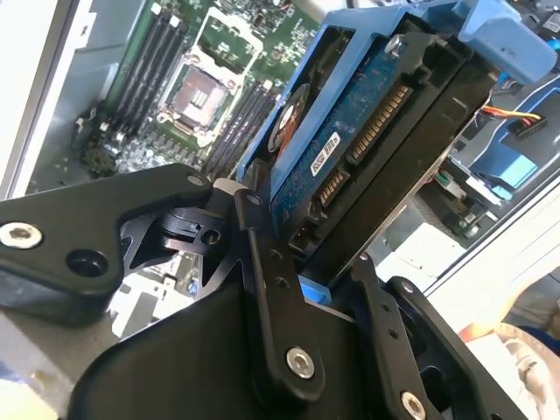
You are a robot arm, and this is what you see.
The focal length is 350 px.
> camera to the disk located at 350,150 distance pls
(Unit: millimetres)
Approximately 103 millimetres.
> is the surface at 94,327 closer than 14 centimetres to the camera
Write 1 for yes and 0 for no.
1
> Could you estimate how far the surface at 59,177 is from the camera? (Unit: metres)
Approximately 0.379 metres.
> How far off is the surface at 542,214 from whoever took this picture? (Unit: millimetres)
Approximately 540 millimetres.
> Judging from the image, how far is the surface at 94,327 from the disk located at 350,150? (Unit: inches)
Approximately 3.1 inches.
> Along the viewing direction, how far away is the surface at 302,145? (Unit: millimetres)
Approximately 127 millimetres.
